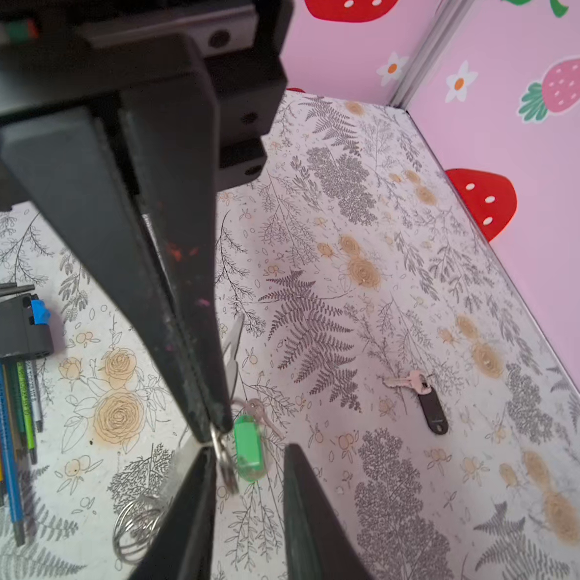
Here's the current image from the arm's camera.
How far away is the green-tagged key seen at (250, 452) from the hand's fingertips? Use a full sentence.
The distance from the fingertips to the green-tagged key seen at (250, 452) is 20 cm.
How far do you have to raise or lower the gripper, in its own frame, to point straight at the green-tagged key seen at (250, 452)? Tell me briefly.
Move 16 cm down.
